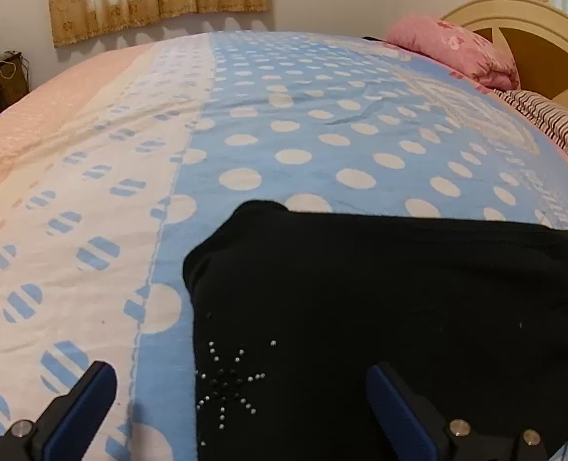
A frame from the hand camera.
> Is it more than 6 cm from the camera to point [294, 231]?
yes
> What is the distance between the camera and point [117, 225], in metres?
0.182 m
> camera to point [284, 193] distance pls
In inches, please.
8.5 in
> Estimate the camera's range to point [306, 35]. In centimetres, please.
110.3 cm
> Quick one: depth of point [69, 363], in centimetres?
11.0 cm
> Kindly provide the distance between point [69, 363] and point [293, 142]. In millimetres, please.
251 mm
